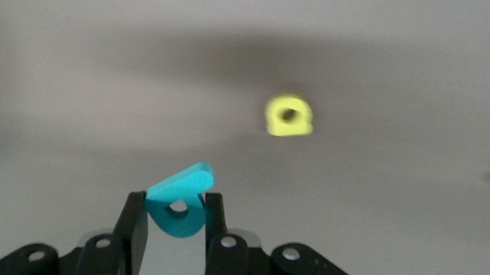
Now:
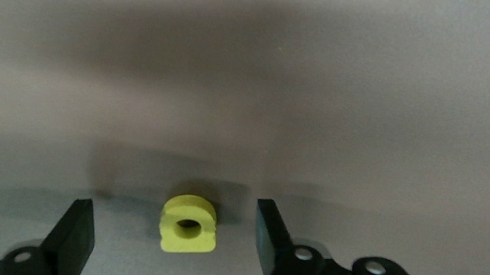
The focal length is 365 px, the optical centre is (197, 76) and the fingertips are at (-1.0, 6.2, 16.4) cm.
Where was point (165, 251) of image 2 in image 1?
[273, 135]
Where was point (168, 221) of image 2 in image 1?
[273, 111]
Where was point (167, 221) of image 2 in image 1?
[272, 111]
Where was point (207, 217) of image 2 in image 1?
[304, 106]
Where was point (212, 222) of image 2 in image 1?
[308, 110]
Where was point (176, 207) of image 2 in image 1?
[279, 99]
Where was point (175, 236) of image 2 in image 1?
[279, 122]
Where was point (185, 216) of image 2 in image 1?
[286, 106]
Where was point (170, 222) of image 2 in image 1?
[275, 112]
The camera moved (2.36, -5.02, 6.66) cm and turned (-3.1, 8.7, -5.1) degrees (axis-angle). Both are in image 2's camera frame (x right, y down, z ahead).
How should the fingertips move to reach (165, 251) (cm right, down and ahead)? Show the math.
Match in image 1: (273, 135)
Lens distortion: small
Corrected for the turn = (273, 135) rotated by (3.1, -8.7, 5.1) degrees = (212, 118)
Parallax in y = 118 − 251 = -133 px
Pixels from centre = 118 − 76 = 42 px
Depth = (focal length × move down − pixels from centre × move ahead) / parallax = (365 × (-5.02) − 42 × 6.66) / (-133) = (-1832.3 − 279.72) / (-133) = -2112.02 / (-133) = 15.9 cm
Right of the camera = (x − centre x) × depth / focal length = (165 − 197) × 15.9 / 365 = -1.4 cm
Down from the camera = (y − centre y) × depth / focal length = (251 − 76) × 15.9 / 365 = 7.6 cm
From the fingertips = (right, down, depth) − fingertips = (-1.4, 7.6, 15.9) − (-1.0, 6.2, 16.4) = (-0.4, 1.4, -0.5) cm
Would the fingertips close on that exact spot? maybe
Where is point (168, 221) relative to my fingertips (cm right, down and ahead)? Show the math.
Match in image 1: (273, 111)
Lens distortion: small
Corrected for the turn = (273, 111) rotated by (3.1, -8.7, 5.1) degrees = (214, 95)
Parallax in y = 95 − 221 = -126 px
Pixels from centre = 95 − 76 = 19 px
Depth = (focal length × move down − pixels from centre × move ahead) / parallax = (365 × (-5.02) − 19 × 6.66) / (-126) = (-1832.3 − 126.54) / (-126) = -1958.84 / (-126) = 15.5 cm
Right of the camera = (x − centre x) × depth / focal length = (168 − 197) × 15.5 / 365 = -1.2 cm
Down from the camera = (y − centre y) × depth / focal length = (221 − 76) × 15.5 / 365 = 6.2 cm
From the fingertips = (right, down, depth) − fingertips = (-1.2, 6.2, 15.5) − (-1.0, 6.2, 16.4) = (-0.2, 0.0, -0.9) cm
Would the fingertips close on that exact spot? yes
